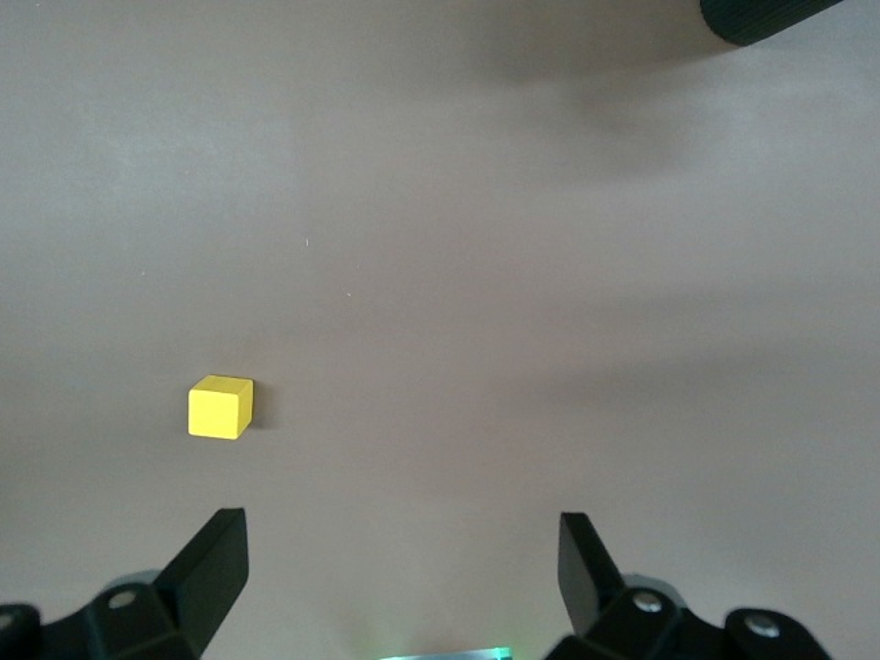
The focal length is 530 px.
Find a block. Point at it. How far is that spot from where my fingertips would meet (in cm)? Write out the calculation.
Where the fingertips would meet: pixel (408, 525), depth ≈ 16.4 cm
Block: pixel (222, 407), depth ≈ 53.2 cm
Ahead = object depth - fingertip depth = 53.2 - 16.4 = 36.8 cm
Right of the fingertips ≈ -21.1 cm
Down from the fingertips ≈ 1.6 cm
Straight-line distance = √(ahead² + right² + down²) = √(36.8² + (-21.1)² + 1.6²) = 42.5 cm
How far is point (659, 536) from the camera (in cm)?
63.9
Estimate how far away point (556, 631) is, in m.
0.670
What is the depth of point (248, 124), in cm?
51.5
